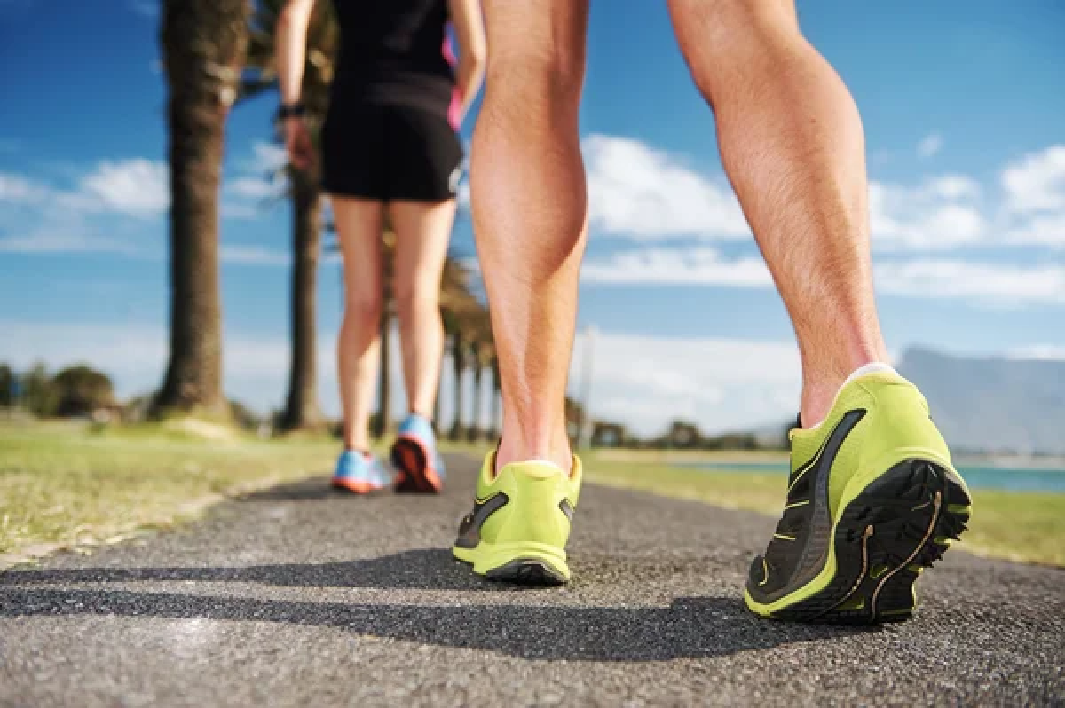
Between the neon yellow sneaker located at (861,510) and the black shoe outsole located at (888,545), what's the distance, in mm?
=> 35 mm
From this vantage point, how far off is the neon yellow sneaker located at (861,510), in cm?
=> 92.4 cm
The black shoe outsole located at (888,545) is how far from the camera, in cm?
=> 92.6 cm
